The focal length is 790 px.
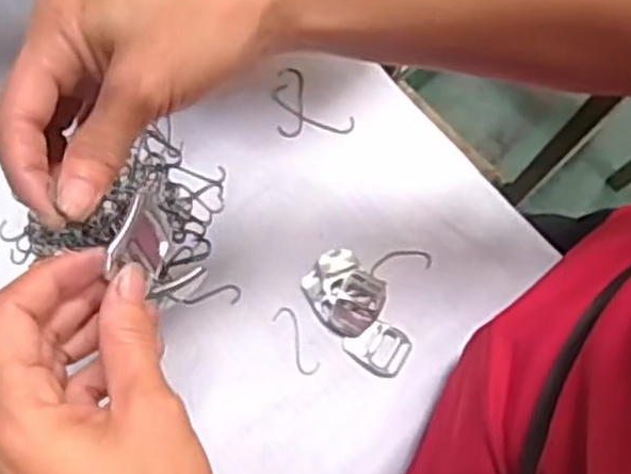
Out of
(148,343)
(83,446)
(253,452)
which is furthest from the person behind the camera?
(253,452)

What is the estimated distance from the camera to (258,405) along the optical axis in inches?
18.37

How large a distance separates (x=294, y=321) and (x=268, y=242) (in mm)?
53

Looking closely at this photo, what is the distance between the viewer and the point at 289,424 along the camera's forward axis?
1.530ft

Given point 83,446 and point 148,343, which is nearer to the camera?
point 83,446

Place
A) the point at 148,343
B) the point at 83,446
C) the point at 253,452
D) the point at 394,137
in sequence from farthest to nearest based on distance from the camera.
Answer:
1. the point at 394,137
2. the point at 253,452
3. the point at 148,343
4. the point at 83,446

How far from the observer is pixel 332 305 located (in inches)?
18.97

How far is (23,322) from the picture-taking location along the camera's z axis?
23.2cm

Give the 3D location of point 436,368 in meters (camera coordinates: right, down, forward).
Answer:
(0.072, 0.079, 0.476)

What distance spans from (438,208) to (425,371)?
107mm

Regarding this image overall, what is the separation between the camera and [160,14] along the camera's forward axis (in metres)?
0.273

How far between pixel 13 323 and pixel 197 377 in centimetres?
24.2

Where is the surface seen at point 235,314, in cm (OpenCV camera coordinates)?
(-4.9, 4.8, 47.8)

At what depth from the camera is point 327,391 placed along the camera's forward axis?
0.472 meters

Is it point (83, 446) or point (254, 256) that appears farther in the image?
point (254, 256)

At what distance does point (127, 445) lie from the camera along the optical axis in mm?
223

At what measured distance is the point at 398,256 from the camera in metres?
0.501

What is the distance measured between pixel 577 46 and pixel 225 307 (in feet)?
0.832

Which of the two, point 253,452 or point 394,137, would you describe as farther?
point 394,137

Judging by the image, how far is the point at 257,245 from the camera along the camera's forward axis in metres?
0.493

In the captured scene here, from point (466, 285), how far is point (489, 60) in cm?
20.9

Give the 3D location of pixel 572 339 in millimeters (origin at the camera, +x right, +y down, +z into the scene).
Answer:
(113, 46, 357)

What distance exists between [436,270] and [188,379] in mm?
168
